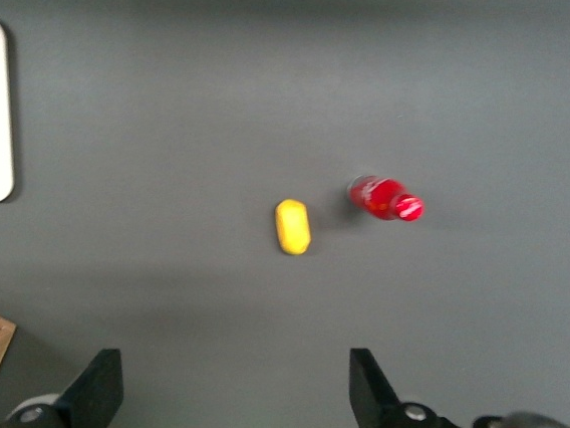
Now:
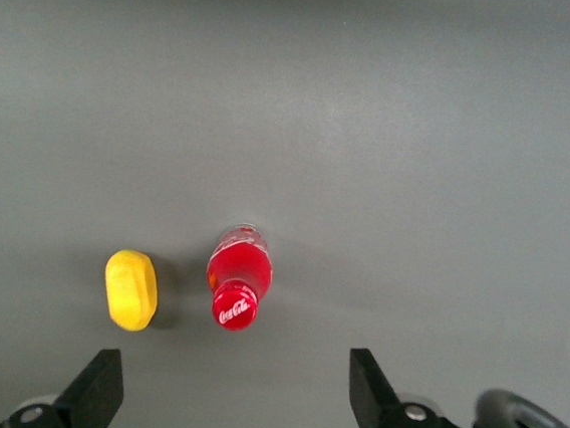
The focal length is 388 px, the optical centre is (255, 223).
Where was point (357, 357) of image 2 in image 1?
on the gripper
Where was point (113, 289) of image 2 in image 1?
[289, 225]
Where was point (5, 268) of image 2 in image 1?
[200, 222]
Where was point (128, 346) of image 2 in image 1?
[292, 266]
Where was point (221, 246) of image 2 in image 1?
[372, 184]
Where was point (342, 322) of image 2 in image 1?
[437, 239]
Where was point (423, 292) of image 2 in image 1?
[494, 213]
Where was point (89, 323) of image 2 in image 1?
[260, 255]
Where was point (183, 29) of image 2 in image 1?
[316, 43]
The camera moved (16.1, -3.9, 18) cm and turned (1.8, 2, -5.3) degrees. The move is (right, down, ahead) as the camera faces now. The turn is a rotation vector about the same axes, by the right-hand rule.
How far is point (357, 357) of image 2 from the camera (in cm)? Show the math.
Same point in image 1: it moves with the camera, so can't triangulate
Estimated depth ~ 13.2 cm
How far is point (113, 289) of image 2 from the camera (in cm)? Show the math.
Same point in image 1: (289, 225)
Lens distortion: small
Without the rotation = (289, 225) rotated by (-1.8, -2, 5.3) degrees = (275, 240)
Parallax in x = 275 - 113 = 162 px
Pixels from centre = 275 - 255 = 20 px
Depth = (focal length * move right - pixels from centre * move ahead) / parallax = (388 * 16.1 - 20 * 18) / 162 = (6246.8 - 360) / 162 = 5886.8 / 162 = 36.3 cm
